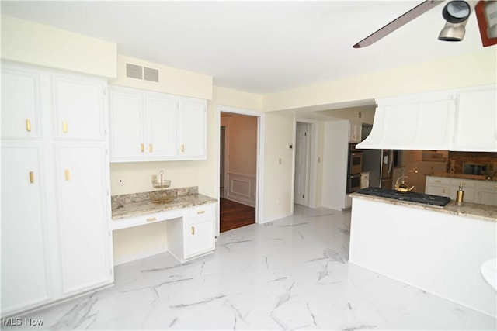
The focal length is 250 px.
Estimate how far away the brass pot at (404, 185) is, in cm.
331.4
